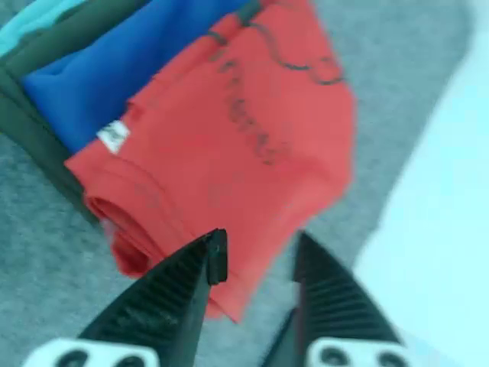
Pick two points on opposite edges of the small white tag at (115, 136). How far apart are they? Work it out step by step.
Actual size ≈ 1.0 cm
Opposite edges: (107, 126), (122, 144)
Apparent size = sqrt((122 - 107)^2 + (144 - 126)^2) = 23 px
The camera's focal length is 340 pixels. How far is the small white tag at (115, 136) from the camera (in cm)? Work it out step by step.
Distance = focal length * actual size / apparent size = 340 * 1.0 / 23 = 14.8 cm
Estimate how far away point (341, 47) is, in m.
0.313
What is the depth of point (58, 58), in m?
0.140
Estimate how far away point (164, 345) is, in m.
0.079
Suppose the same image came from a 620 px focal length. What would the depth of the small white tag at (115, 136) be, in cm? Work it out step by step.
Distance = focal length * actual size / apparent size = 620 * 1.0 / 23 = 27.0 cm
